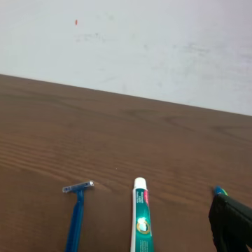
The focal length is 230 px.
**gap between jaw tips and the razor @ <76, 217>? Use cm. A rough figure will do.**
~20 cm.

